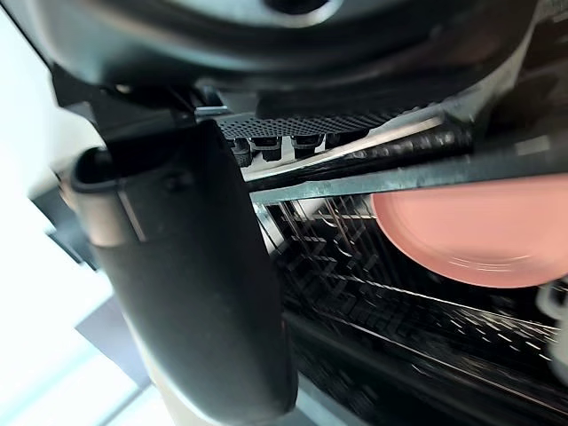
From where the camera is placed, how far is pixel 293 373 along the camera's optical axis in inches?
3.04

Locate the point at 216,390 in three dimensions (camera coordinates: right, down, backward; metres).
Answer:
(-0.019, 0.045, -0.072)

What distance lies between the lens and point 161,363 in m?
0.067

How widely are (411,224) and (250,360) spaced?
320 millimetres

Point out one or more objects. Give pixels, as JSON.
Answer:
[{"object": "pink plate", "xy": [478, 227]}]

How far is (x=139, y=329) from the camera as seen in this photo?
0.209 ft

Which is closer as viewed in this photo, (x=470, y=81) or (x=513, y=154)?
(x=470, y=81)

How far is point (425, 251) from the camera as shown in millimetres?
347

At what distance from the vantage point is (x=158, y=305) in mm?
60

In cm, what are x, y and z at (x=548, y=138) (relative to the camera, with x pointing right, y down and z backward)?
(12.1, -3.7, -12.5)

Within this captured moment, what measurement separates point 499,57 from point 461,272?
13.31 inches

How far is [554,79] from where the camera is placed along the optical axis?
0.404ft

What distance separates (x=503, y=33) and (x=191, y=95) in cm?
5.5

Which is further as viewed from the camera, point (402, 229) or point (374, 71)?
point (402, 229)

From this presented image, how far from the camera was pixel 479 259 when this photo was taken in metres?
0.314

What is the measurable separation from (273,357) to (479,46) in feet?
0.262

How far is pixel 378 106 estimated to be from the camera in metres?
0.057

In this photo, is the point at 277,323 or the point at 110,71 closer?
the point at 110,71
